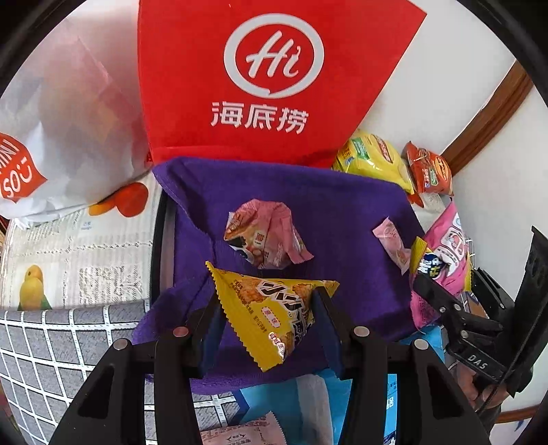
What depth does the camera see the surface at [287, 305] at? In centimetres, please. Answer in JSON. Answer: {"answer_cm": 9.7}
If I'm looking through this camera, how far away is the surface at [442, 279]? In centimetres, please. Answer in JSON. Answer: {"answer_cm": 12.7}
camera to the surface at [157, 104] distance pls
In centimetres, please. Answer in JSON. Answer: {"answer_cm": 14.1}
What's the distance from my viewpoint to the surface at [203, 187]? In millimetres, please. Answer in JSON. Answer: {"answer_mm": 216}
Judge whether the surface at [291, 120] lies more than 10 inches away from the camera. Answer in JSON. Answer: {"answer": false}
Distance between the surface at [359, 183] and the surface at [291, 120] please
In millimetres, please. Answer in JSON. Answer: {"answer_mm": 134}
